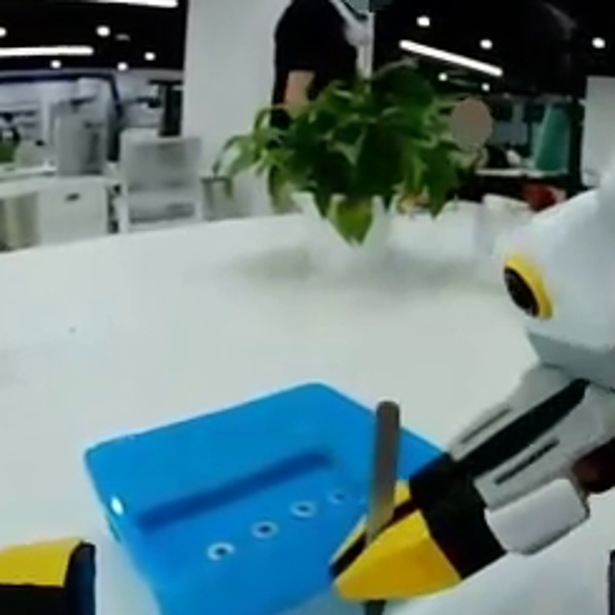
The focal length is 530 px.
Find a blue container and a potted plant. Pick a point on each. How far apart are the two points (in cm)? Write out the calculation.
Blue container: at (232, 505), depth ≈ 29.5 cm
Potted plant: at (370, 149), depth ≈ 73.0 cm
Difference in the image plane ≈ 34.7 cm
Depth difference = 73.0 − 29.5 = 43.5 cm
Total distance = √(difference in the image plane² + depth difference²) = √(34.7² + 43.5²) = 55.6 cm
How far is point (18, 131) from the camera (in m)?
4.559
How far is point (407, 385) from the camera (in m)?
0.479
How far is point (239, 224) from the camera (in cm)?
125.3
